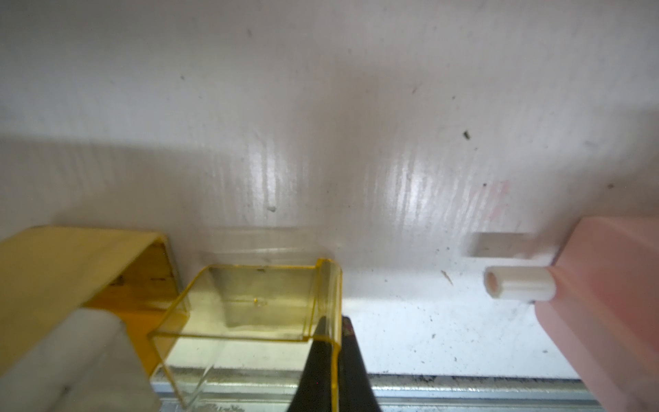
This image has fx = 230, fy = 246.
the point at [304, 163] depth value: 8 cm
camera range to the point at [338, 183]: 8 cm
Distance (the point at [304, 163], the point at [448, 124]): 5 cm
